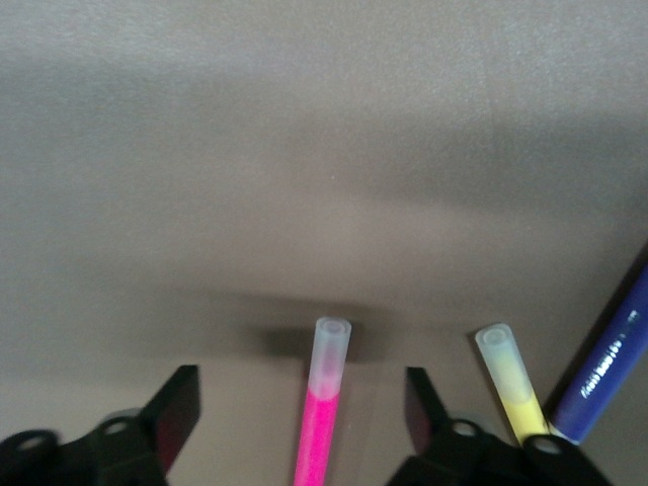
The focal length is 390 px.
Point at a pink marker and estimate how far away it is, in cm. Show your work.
Position in the image: (323, 418)
Edge pixels: (305, 400), (338, 405)
Apparent size = sqrt((338 - 305)**2 + (405 - 400)**2) = 33 px
Real size ~ 1.6 cm
Distance = focal length * real size / apparent size = 390 * 1.6 / 33 = 18.9 cm
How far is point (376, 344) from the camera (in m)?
0.19
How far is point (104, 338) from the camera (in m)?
0.19
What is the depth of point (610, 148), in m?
0.15
